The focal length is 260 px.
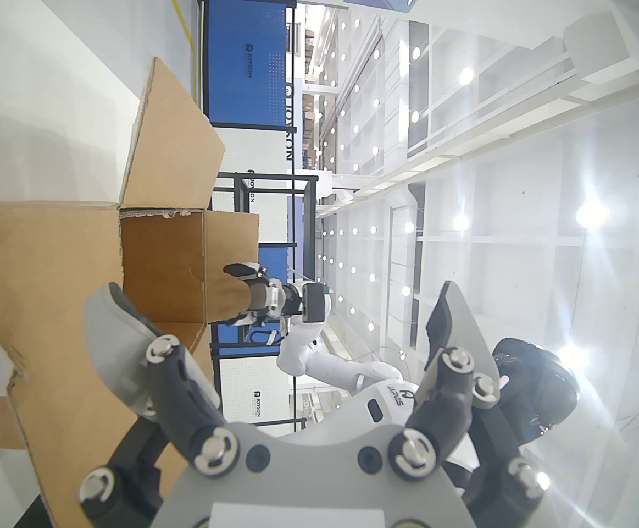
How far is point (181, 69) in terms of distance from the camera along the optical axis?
96.32 inches

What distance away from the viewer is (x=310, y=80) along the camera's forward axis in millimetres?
6659

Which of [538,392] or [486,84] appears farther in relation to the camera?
[486,84]

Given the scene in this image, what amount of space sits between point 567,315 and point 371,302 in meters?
4.15

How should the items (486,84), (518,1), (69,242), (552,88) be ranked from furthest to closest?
1. (486,84)
2. (552,88)
3. (518,1)
4. (69,242)

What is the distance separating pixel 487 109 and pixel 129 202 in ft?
18.29

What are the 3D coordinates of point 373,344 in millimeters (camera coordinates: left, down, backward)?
(-1415, 2080, -6793)

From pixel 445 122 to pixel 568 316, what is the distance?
379.7 cm

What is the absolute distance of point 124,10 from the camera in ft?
4.63

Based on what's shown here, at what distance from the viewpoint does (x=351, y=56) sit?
5.99 meters

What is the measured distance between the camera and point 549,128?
12.212 ft

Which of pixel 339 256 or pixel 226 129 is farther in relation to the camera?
pixel 339 256

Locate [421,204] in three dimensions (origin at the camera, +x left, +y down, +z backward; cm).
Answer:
(-230.2, -132.8, -597.1)

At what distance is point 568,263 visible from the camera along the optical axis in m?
3.42

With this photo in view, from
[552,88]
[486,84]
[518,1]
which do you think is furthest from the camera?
[486,84]

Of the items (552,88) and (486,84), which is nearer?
(552,88)

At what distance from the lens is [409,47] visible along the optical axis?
505.9cm

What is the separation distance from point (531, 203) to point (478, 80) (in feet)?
7.21

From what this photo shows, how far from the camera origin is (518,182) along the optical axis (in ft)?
13.39

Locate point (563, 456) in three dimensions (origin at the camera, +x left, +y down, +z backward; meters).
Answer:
(-3.050, 2.384, -2.944)

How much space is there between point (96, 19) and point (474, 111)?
5.05 metres

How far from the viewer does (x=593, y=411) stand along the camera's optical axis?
2.75 meters

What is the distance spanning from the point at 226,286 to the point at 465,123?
217.11 inches
